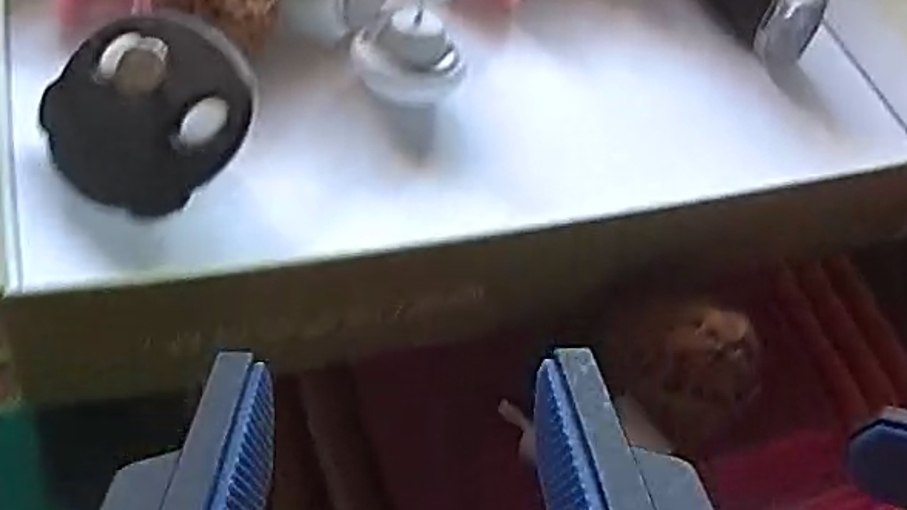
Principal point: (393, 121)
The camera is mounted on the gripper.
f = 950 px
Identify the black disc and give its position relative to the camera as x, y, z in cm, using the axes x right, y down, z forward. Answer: -4.7, -0.4, 17.5
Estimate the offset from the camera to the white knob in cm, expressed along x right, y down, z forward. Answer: 0.4, -1.9, 20.7
